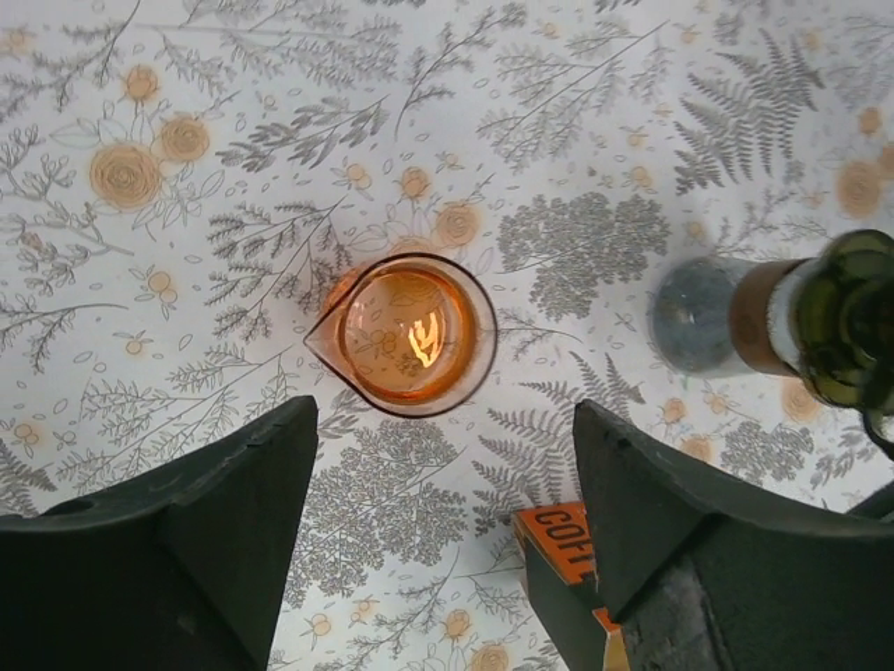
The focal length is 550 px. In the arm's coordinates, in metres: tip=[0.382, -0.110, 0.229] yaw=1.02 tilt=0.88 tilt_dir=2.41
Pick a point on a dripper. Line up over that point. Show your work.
Dripper: at (847, 316)
Spot straight below the gripper: (377, 368)
Error right in the image ≈ 0.220 m
Error up in the image ≈ 0.033 m
Image right, in the arm's axes = (cos(yaw), sin(yaw)) = (cos(1.02), sin(1.02)) = (0.523, 0.852)
Image up, in the arm's axes = (-sin(yaw), cos(yaw)) = (-0.852, 0.523)
Move = error right × image right + error up × image up = 0.220 × (0.523, 0.852) + 0.033 × (-0.852, 0.523) = (0.087, 0.205) m
Target = tip + move = (0.382, -0.110) + (0.087, 0.205) = (0.469, 0.095) m
Length of the move = √(0.087² + 0.205²) = 0.223 m
Lined up to begin with (within 0.02 m)? 0.223 ≥ 0.02, so no
